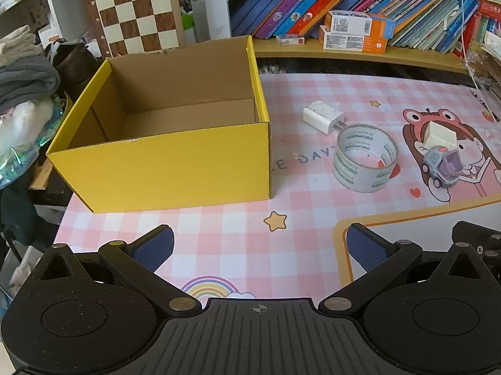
If the purple toy car tows the white charger plug behind it, which way is the pair heading in the image, right or left?
Right.

If the image were mirrored left-to-right, which side would the white charger plug be on relative to the cream block at (438, 134), left or right?
Right.

Would the test x < width / 2 evaluate to true for the cream block at (438, 134)?
No.

Say someone nudges the chessboard at (133, 2) straight away from the middle of the picture. Would it slide right or left?
Left.

